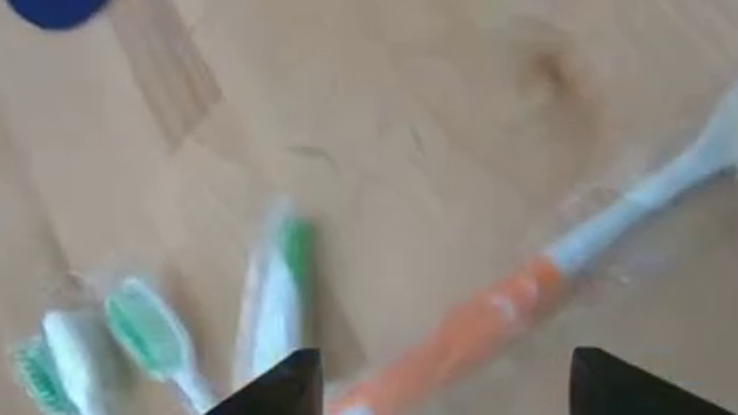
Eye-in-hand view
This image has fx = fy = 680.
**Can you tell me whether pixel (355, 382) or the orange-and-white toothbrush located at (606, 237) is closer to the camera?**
The orange-and-white toothbrush located at (606, 237)

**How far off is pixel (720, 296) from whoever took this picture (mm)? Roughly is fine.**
Approx. 112 mm

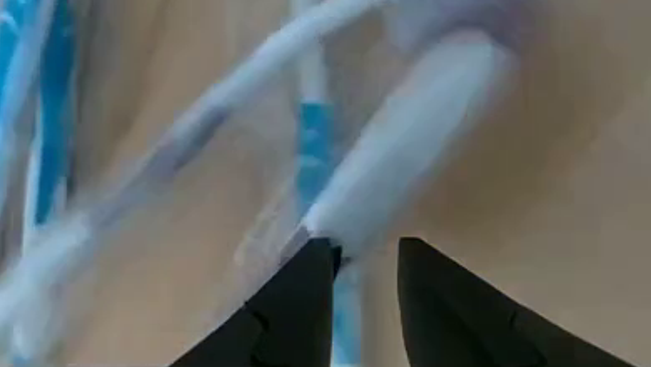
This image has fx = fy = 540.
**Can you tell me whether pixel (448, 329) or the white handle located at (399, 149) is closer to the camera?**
Pixel (448, 329)

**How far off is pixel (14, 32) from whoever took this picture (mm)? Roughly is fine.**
Approx. 120 mm

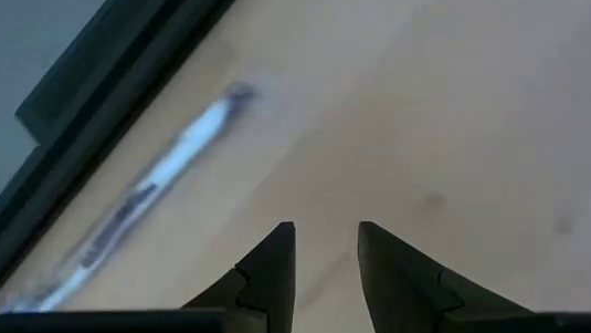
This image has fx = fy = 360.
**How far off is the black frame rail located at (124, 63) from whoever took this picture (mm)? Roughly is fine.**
Approx. 161 mm

